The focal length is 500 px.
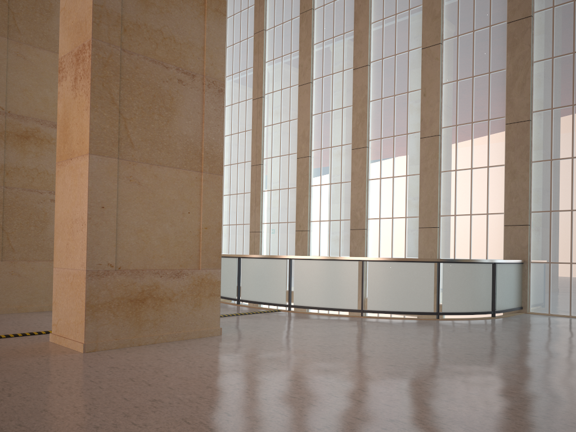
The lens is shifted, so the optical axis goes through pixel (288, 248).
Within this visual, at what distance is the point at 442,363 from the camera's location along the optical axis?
8.48 meters

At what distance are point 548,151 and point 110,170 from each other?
45.7 ft

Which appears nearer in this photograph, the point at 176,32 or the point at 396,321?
the point at 176,32

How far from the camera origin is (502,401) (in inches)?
248

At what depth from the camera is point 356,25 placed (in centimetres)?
2169

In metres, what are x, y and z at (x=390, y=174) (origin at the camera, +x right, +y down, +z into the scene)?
(4.21, -3.05, 20.52)

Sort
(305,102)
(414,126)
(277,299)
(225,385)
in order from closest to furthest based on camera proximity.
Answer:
(225,385)
(277,299)
(414,126)
(305,102)

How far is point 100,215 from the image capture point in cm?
899

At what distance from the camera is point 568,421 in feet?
18.3

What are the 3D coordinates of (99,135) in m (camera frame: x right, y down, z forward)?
(-3.40, -2.04, 8.96)

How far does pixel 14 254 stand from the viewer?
14.0 m

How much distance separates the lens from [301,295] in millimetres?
15544

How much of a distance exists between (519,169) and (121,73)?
1328 cm

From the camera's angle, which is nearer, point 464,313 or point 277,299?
point 464,313

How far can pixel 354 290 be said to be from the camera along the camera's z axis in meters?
14.8

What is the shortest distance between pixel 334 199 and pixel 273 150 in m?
4.91

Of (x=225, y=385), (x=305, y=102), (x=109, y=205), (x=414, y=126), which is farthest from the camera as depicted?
(x=305, y=102)

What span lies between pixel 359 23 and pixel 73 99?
51.8 feet

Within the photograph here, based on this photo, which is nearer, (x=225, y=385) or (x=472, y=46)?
(x=225, y=385)

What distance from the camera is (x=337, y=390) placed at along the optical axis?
6.68 meters

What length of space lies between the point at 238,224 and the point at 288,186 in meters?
4.10

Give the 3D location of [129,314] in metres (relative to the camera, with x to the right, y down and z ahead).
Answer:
(-3.00, 1.24, 9.40)

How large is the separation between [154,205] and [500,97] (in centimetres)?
1341
